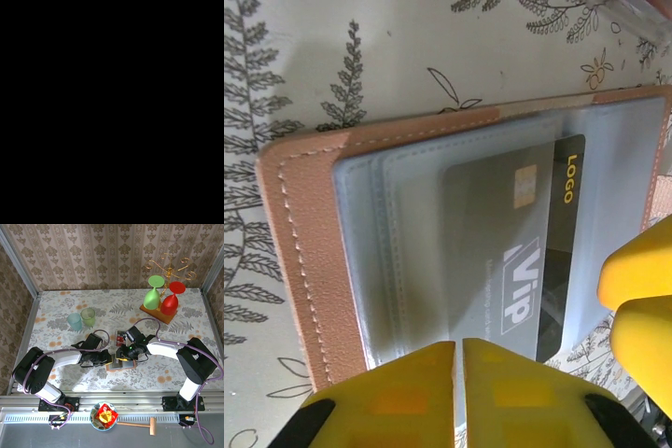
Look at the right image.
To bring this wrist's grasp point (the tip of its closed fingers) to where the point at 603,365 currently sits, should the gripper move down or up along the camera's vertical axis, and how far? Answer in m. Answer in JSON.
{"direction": "down", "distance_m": 0.051}

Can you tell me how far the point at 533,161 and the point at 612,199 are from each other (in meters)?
0.055

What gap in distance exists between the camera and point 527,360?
0.077 m

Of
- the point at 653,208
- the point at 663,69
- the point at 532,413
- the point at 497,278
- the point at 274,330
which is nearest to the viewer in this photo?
the point at 532,413

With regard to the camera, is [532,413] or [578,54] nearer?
[532,413]

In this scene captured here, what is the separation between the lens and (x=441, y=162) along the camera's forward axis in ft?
0.273

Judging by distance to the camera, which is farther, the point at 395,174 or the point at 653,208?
the point at 653,208

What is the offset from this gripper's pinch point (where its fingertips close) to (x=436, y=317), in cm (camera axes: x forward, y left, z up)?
(0.3, 0.6, 1.0)

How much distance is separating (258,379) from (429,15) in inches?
3.46

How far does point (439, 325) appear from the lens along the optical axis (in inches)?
3.88

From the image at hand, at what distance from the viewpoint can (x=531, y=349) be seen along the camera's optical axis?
0.132 meters

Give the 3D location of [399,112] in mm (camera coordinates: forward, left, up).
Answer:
(81, 11, 25)

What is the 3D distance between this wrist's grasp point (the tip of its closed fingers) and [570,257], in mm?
60

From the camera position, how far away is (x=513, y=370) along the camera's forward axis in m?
0.072

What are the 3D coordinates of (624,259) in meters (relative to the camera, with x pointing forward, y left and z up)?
(0.105, -0.052, -0.011)

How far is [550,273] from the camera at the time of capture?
0.126 meters

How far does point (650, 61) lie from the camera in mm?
141

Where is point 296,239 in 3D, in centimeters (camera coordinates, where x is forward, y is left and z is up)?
(7.1, 3.0, -0.3)

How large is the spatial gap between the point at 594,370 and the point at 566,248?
0.394ft

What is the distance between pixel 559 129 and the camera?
0.107m

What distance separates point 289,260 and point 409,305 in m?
0.031

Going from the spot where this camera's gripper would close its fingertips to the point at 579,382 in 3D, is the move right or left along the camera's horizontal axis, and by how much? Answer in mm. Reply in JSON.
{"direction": "right", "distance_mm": 22}

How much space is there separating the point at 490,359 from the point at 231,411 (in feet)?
0.187

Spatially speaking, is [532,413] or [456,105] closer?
[532,413]

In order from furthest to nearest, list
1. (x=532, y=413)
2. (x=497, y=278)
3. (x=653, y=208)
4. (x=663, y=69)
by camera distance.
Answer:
1. (x=653, y=208)
2. (x=663, y=69)
3. (x=497, y=278)
4. (x=532, y=413)

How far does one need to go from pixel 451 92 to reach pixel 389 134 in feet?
0.071

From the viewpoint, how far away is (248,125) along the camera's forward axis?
64 millimetres
